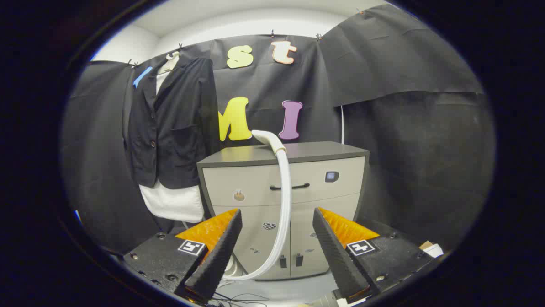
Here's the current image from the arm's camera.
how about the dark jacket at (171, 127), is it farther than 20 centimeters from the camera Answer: yes
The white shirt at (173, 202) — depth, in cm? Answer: 44.1
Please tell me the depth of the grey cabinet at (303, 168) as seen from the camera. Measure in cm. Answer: 39.7
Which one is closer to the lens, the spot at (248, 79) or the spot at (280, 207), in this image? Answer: spot at (280, 207)
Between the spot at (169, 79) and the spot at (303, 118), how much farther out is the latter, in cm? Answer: 58.1
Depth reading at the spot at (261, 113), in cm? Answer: 92.2
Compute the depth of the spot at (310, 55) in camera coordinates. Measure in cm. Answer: 89.0
